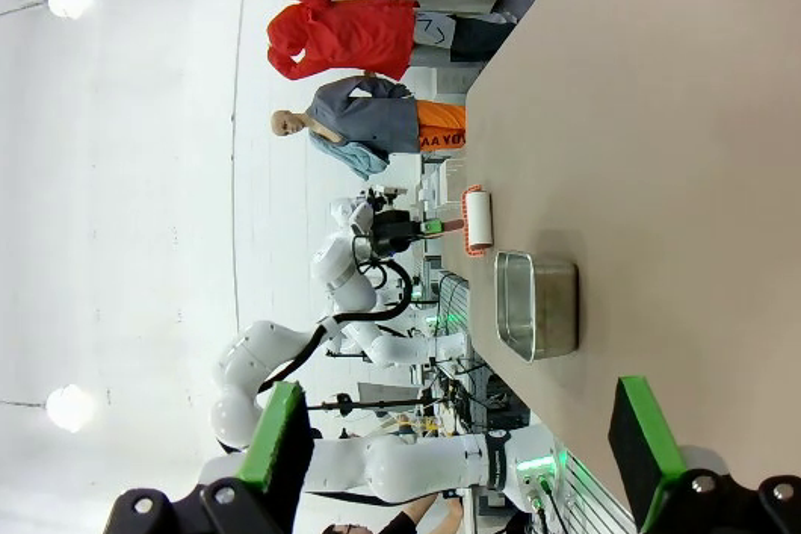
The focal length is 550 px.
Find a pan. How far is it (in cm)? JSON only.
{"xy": [538, 306], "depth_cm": 58.5}
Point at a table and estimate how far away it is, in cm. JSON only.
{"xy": [741, 102], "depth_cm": 32.0}
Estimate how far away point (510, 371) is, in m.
0.907
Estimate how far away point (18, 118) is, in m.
3.579
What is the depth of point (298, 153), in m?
4.236
